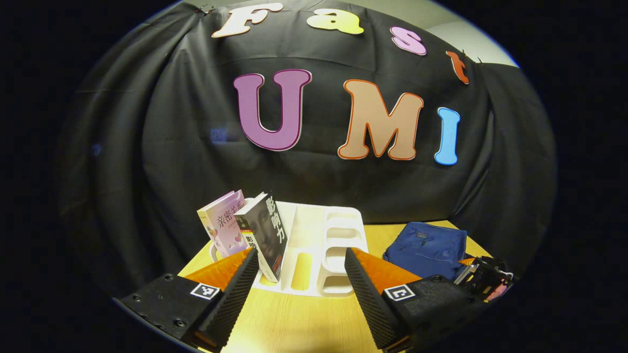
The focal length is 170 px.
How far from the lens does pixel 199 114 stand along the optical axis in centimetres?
49.8

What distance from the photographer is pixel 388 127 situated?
0.525m

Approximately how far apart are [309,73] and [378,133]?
0.315 meters

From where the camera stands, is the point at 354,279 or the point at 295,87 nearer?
the point at 354,279

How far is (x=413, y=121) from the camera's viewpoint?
519 millimetres

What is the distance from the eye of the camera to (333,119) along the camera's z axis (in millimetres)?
522

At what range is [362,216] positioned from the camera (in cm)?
68.3

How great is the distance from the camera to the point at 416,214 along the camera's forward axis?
27.05 inches

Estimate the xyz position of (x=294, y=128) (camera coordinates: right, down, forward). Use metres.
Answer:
(-0.063, -0.178, 0.529)

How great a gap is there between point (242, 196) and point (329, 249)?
0.271 m

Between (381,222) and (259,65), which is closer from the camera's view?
(259,65)

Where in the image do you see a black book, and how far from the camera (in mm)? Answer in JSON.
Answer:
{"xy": [267, 233], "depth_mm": 364}

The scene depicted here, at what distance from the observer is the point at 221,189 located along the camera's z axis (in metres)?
0.622

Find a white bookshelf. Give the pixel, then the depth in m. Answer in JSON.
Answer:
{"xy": [315, 249], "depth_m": 0.508}

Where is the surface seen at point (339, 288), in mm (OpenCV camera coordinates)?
(63, 288, 307)

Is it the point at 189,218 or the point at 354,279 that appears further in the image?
the point at 189,218

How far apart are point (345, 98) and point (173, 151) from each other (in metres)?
0.656

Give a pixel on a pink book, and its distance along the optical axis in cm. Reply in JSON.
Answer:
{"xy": [221, 228], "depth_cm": 33.6}

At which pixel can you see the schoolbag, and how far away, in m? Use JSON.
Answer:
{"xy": [427, 247], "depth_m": 0.404}

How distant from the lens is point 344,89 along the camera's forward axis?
479 mm

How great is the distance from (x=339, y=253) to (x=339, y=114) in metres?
0.454
